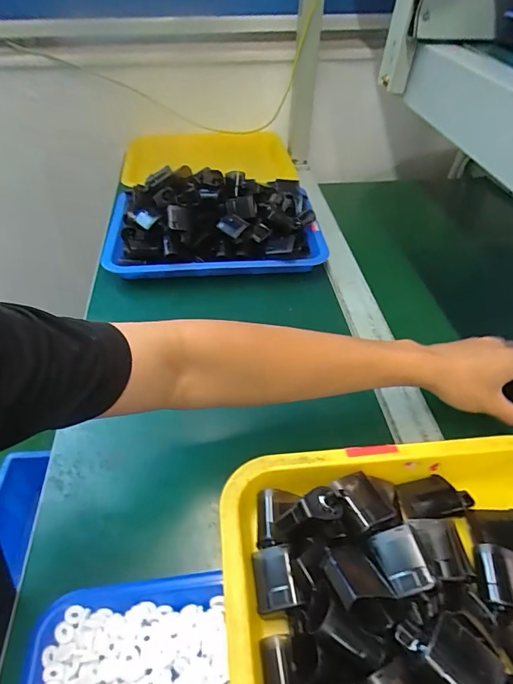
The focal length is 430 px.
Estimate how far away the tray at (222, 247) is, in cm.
66.9
